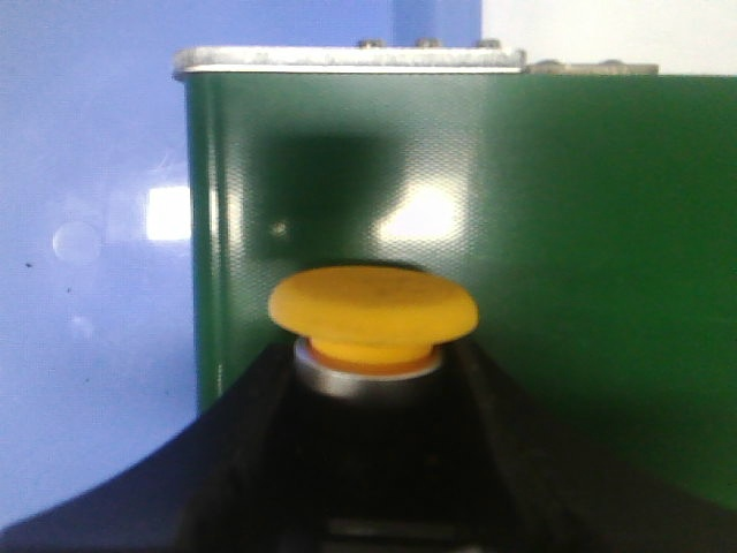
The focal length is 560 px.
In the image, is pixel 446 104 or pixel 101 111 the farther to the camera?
pixel 101 111

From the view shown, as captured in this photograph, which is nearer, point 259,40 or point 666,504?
point 666,504

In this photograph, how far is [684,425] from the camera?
0.144m

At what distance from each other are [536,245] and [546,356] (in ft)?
0.091

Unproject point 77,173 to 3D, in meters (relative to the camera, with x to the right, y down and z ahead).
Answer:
(-0.100, -0.027, 0.195)

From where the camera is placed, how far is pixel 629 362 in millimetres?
142

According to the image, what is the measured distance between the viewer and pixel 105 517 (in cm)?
6.1

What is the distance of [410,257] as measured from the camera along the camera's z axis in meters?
0.137

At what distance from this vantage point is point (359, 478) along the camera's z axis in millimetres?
111

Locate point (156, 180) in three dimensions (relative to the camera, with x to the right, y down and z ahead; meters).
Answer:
(-0.074, -0.024, 0.196)

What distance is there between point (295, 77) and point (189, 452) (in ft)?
0.282

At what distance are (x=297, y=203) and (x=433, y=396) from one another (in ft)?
0.178

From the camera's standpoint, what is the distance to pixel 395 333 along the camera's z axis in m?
0.108

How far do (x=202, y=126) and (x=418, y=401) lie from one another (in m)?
0.079

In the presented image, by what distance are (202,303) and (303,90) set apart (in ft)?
0.184

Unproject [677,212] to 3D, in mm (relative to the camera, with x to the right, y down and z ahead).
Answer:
(75, -9, 139)

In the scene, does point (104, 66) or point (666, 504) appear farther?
point (104, 66)

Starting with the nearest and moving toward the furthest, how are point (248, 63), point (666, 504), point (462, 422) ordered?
point (666, 504) → point (462, 422) → point (248, 63)

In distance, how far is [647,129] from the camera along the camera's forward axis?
13.6 cm

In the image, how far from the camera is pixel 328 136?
0.435 feet

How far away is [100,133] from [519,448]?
6.88 inches

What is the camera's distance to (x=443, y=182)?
0.444ft

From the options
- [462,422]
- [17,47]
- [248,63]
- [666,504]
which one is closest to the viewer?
[666,504]
